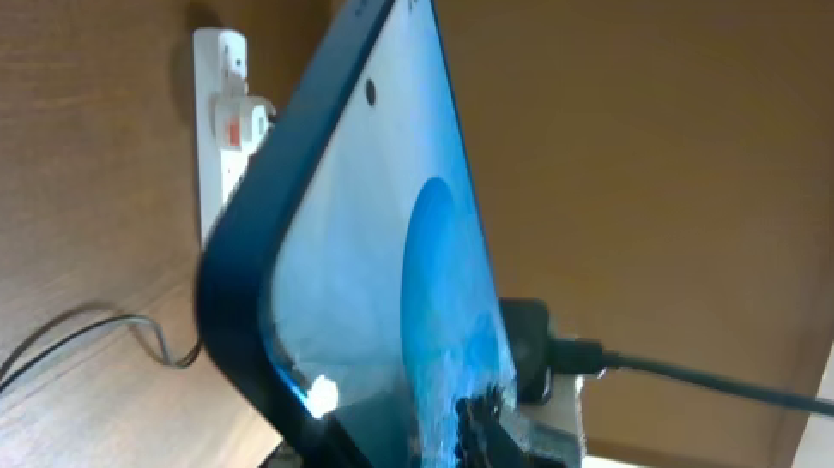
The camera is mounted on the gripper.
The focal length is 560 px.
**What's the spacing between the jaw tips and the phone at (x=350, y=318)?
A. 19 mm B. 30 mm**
B

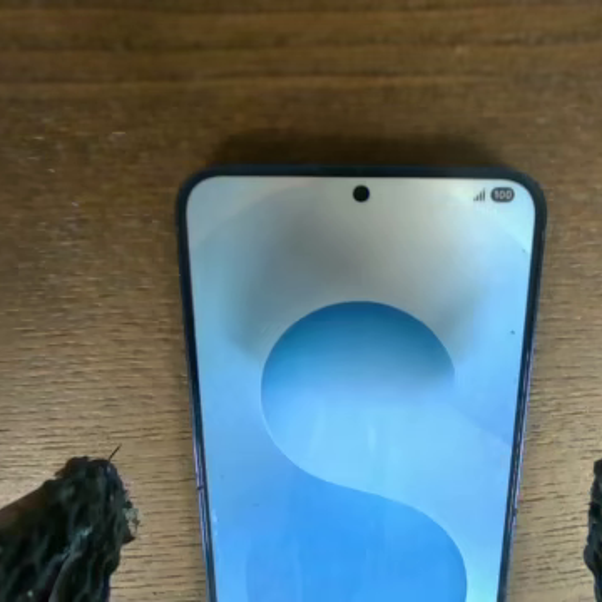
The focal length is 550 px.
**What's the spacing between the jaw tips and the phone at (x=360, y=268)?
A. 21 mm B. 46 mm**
B

